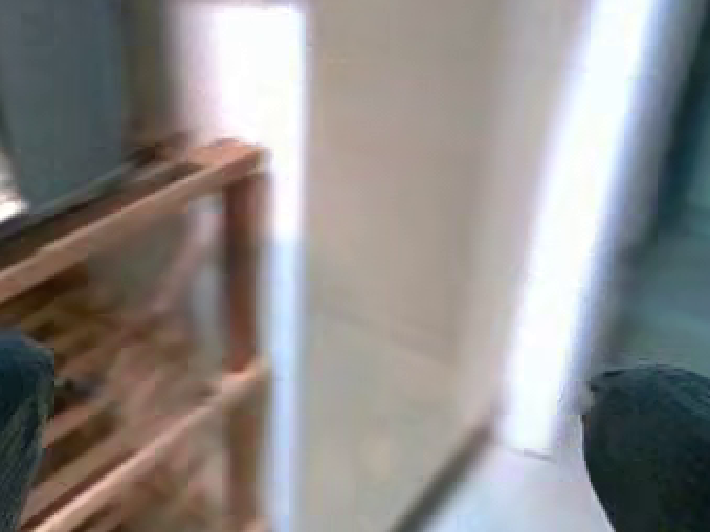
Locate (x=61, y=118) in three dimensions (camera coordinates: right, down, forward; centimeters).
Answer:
(-15.8, -8.0, 44.6)

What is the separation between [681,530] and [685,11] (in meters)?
1.009

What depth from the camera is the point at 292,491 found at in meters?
0.748

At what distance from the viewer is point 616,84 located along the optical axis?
1021 millimetres

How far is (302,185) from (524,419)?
758 mm

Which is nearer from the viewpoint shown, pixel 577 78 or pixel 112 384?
pixel 112 384

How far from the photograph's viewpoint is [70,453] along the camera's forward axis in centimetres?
63.9

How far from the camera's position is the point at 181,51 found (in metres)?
0.600

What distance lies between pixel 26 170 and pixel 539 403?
93.1 centimetres

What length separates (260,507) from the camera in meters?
0.766

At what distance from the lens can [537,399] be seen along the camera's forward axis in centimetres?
122.0

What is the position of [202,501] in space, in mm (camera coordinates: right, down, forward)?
(-143, 220, 772)

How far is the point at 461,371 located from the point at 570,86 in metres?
0.350

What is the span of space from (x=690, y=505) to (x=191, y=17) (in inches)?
21.77

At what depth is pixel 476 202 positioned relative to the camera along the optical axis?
2.940ft

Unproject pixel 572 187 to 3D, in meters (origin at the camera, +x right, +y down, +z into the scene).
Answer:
(0.262, -0.095, 1.079)

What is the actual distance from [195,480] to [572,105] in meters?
0.611

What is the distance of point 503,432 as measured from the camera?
1269 millimetres

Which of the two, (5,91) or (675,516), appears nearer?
(675,516)

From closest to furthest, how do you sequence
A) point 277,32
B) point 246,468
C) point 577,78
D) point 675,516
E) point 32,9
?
point 675,516, point 32,9, point 277,32, point 246,468, point 577,78

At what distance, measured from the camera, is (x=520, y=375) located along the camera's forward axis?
1217 mm

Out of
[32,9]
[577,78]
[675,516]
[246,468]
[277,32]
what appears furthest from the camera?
[577,78]
